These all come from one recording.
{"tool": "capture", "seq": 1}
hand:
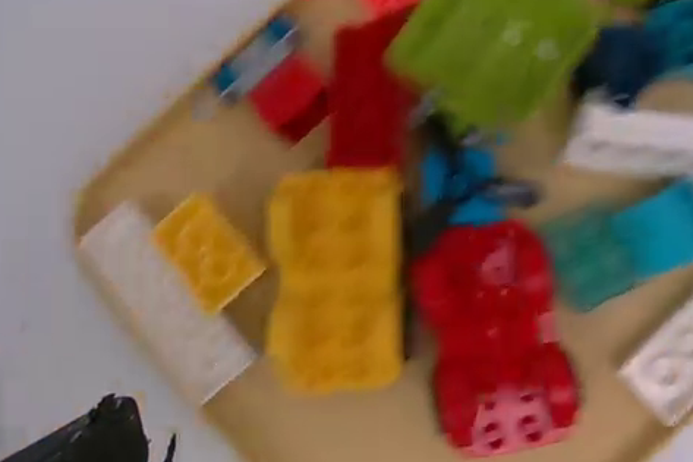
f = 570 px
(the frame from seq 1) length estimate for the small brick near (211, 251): 0.05m
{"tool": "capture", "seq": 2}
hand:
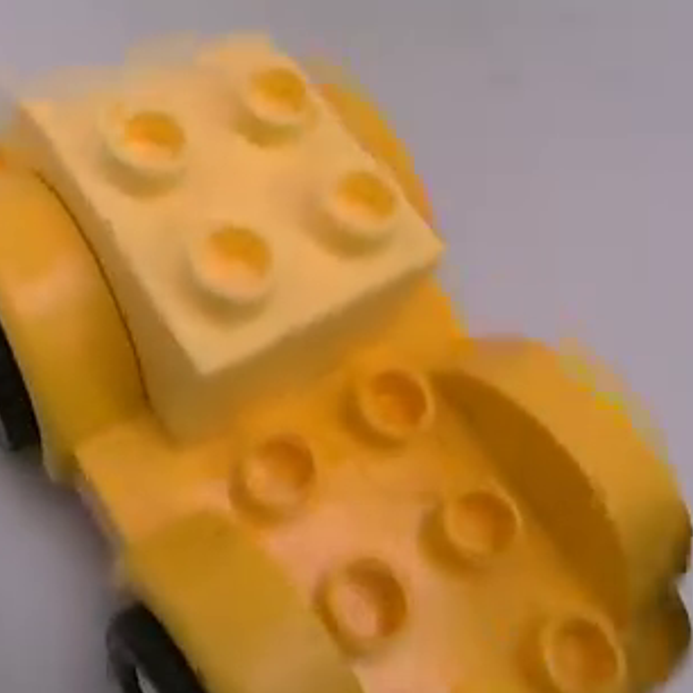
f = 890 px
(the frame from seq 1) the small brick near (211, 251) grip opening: 0.03m
